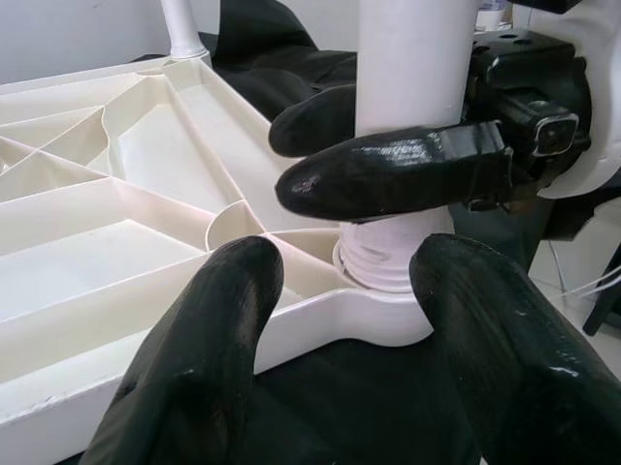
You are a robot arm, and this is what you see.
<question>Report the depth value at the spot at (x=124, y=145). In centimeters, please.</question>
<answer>32.0 cm</answer>
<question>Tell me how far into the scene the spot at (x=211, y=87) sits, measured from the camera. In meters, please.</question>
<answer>0.391 m</answer>
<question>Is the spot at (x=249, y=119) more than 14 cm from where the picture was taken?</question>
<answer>yes</answer>
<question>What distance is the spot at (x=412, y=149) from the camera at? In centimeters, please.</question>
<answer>10.9 cm</answer>
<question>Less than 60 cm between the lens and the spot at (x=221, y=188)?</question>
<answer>yes</answer>
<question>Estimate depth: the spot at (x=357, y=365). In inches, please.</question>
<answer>6.7 in</answer>
